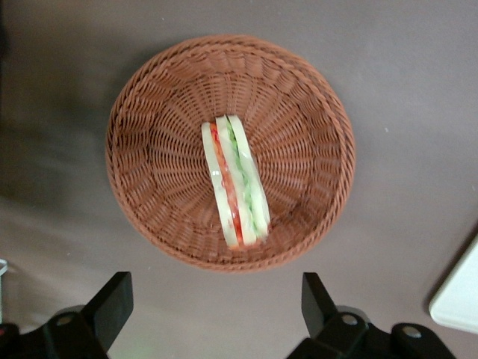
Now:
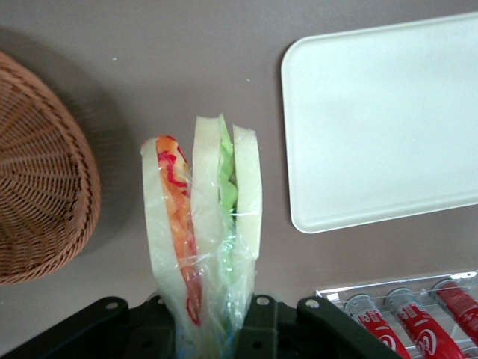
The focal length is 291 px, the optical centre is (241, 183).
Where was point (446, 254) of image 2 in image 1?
out of view
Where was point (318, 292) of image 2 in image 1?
out of view
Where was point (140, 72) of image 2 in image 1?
[398, 147]
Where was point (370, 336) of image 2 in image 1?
on the gripper
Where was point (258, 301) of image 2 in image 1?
on the gripper
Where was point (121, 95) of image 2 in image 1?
[372, 157]
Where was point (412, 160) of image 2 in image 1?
out of view
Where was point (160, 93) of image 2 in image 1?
[401, 168]
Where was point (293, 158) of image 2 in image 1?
[467, 260]
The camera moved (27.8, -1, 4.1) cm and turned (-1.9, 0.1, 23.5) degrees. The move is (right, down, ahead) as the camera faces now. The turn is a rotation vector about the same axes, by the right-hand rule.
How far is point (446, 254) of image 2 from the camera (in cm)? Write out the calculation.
Same point in image 1: out of view, so can't triangulate
Estimated depth ≈ 49.8 cm
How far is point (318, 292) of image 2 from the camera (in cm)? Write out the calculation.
Same point in image 1: out of view, so can't triangulate
Estimated depth ≈ 50.1 cm
